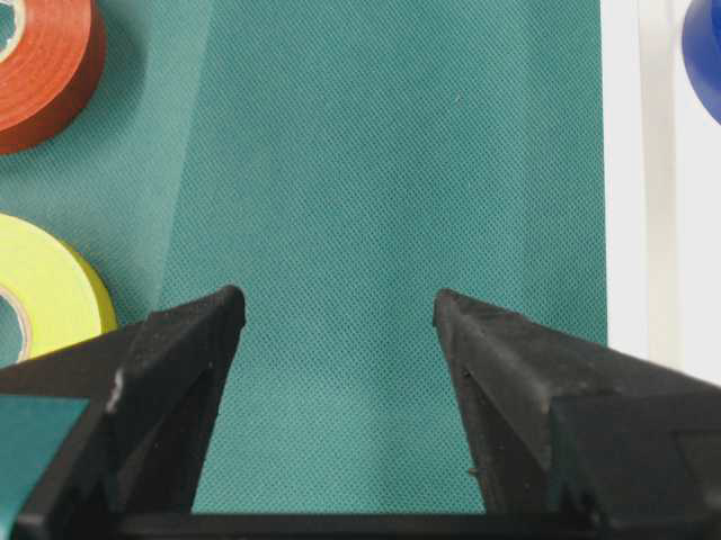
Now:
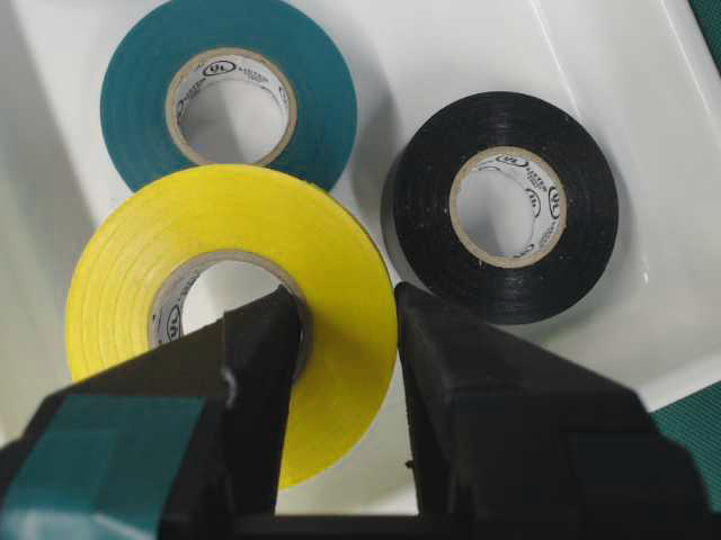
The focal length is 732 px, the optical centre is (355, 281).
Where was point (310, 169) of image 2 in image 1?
out of view
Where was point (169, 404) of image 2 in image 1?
on the gripper
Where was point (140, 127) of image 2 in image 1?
out of view
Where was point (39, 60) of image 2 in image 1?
[672, 198]
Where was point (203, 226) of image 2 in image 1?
out of view
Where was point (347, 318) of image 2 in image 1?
out of view
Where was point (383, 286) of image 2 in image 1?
moved
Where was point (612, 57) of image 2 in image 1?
out of view
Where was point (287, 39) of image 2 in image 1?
out of view
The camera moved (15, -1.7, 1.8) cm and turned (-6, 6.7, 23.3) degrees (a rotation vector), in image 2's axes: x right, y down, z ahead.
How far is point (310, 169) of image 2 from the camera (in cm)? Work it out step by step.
Match in image 1: out of view, so can't triangulate
Depth by eye ≈ 21.2 cm
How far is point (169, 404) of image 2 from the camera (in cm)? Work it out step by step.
Match in image 1: it moves with the camera, so can't triangulate
Depth by eye ≈ 8.6 cm
